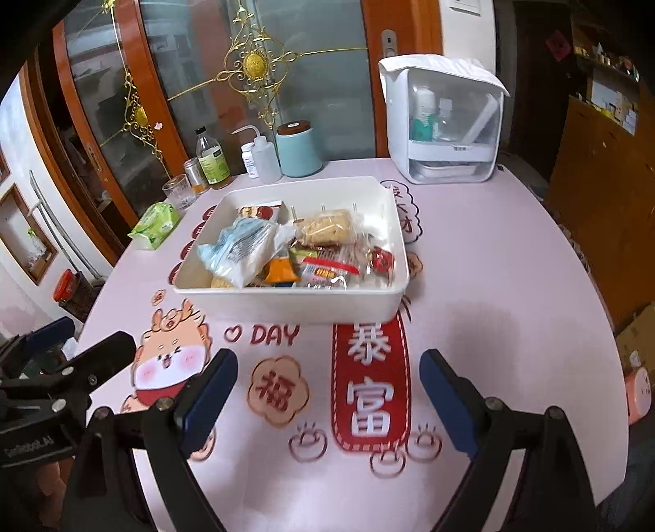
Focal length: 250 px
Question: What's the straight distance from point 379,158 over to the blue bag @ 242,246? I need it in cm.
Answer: 49.3 cm

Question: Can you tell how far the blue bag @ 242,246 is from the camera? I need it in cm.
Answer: 33.1 cm

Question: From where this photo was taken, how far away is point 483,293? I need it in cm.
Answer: 32.5 cm

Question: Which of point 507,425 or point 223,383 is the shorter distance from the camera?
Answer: Point 507,425

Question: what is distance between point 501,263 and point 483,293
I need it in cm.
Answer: 8.3 cm

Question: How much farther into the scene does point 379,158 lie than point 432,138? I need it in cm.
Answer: 18.5 cm

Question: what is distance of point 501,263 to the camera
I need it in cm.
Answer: 35.3 cm

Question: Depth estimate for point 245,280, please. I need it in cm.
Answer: 30.5 cm

